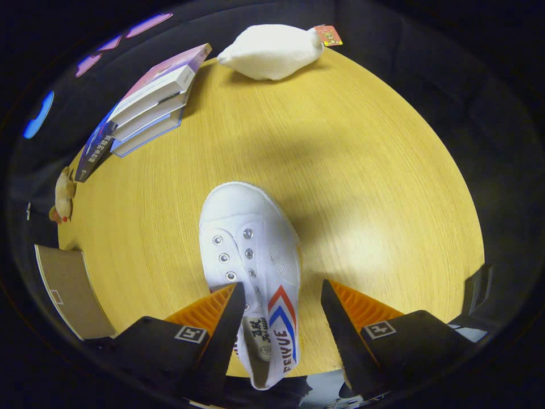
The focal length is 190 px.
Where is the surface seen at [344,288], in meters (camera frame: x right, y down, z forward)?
(0.054, 0.072, 0.119)

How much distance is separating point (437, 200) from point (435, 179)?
3.1 cm

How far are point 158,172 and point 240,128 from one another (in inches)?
5.64

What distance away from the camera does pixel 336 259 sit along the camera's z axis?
0.165 m

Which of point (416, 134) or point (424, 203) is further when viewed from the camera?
point (416, 134)

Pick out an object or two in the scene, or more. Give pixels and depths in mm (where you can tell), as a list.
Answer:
- white soft toy (272, 51)
- white canvas shoe (252, 255)
- round wooden table (368, 170): 182 mm

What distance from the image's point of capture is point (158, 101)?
204 millimetres

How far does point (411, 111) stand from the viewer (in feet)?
0.614

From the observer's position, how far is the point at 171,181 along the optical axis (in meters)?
0.231

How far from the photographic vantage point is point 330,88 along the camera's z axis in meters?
0.225

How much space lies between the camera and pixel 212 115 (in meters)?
0.250

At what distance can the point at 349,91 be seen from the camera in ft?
0.716

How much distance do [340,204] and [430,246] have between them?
0.119m

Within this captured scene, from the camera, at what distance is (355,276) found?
156mm

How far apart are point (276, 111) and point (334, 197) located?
15.7cm

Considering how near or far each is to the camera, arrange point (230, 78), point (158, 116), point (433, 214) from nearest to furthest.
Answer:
point (433, 214) < point (158, 116) < point (230, 78)

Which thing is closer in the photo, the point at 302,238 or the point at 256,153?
the point at 302,238

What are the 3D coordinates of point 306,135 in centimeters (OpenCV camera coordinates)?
(4.0, -9.6, 20.8)
